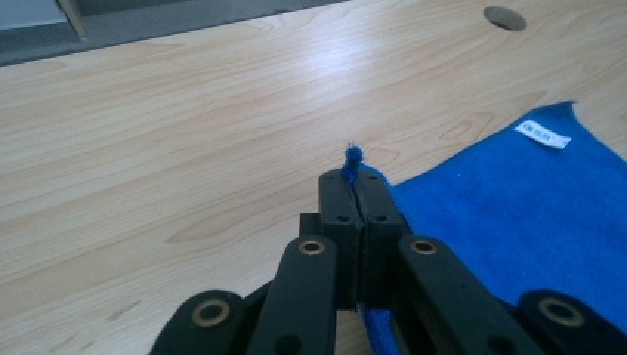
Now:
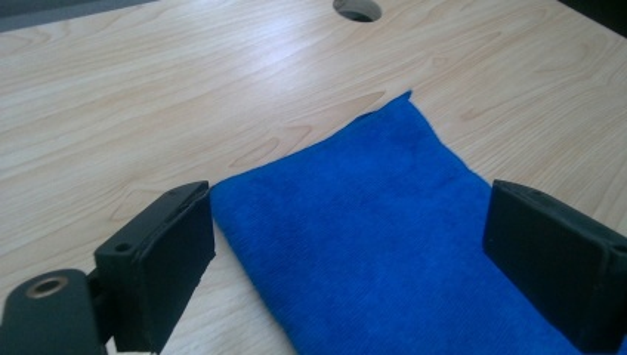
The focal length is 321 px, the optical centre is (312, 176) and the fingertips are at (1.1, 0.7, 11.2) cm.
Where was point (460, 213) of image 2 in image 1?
out of view
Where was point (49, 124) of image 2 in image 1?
[295, 93]
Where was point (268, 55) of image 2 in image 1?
[442, 53]
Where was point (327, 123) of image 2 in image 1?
[505, 112]
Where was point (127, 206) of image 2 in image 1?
[372, 159]
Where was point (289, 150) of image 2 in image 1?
[481, 130]
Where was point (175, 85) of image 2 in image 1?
[377, 71]
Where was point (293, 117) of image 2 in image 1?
[477, 105]
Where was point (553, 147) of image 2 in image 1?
out of view
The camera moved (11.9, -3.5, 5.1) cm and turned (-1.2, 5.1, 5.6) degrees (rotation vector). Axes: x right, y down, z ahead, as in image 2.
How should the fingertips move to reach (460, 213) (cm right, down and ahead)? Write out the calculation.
Match in image 1: out of view, so can't triangulate
Estimated depth ~ 19.1 cm
Right of the camera = (x - centre x) * depth / focal length = (460 - 312) * 19.1 / 321 = 8.8 cm
Down from the camera = (y - centre y) * depth / focal length = (213 - 176) * 19.1 / 321 = 2.2 cm
From the fingertips = (right, down, depth) - fingertips = (8.8, 2.2, 19.1) - (1.1, 0.7, 11.2) = (7.7, 1.5, 7.9) cm
Between the fingers? no
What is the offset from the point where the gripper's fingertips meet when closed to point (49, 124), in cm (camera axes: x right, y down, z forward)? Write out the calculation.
Match in image 1: (295, 93)
Lens distortion: small
With the camera's turn undone = (295, 93) rotated by (1.2, -5.1, -5.6) degrees = (257, 88)
Parallax in x = 257 - 49 = 208 px
Pixels from centre = 257 - 312 = -55 px
Depth = (focal length * move right - pixels from centre * move ahead) / parallax = (321 * 11.9 - (-55) * 5.1) / 208 = (3819.9 - (-280.5)) / 208 = 4100.4 / 208 = 19.7 cm
Right of the camera ~ -16.3 cm
Down from the camera ~ -3.2 cm
From the fingertips = (right, down, depth) - fingertips = (-16.3, -3.2, 19.7) - (1.1, 0.7, 11.2) = (-17.4, -3.9, 8.5) cm
Between the fingers? no
